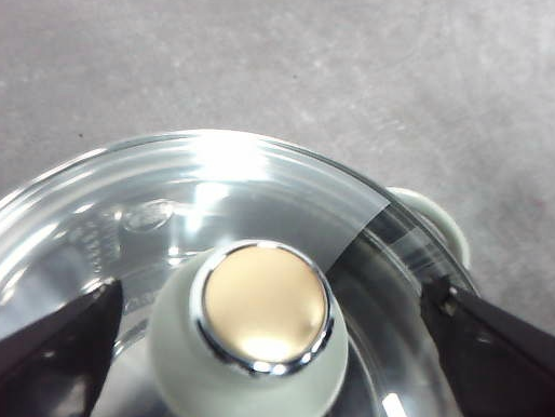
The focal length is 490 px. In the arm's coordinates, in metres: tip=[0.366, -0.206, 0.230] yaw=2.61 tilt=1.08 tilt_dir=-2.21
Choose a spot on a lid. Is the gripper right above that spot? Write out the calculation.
Lid: at (130, 210)
Where the gripper would land: (261, 326)
Gap right in the image ≈ -0.057 m
Gap up in the image ≈ 0.086 m
Image right, in the arm's axes = (cos(yaw), sin(yaw)) = (cos(2.61), sin(2.61)) = (-0.862, 0.507)
Image up, in the arm's axes = (-sin(yaw), cos(yaw)) = (-0.507, -0.862)
Move = gap right × image right + gap up × image up = -0.057 × (-0.862, 0.507) + 0.086 × (-0.507, -0.862) = (0.006, -0.103) m
Goal = tip + move = (0.366, -0.206) + (0.006, -0.103) = (0.372, -0.309) m
Length of the move = √(0.006² + (-0.103)²) = 0.103 m
Lined up (within 0.02 m)? 0.103 ≥ 0.02, so no
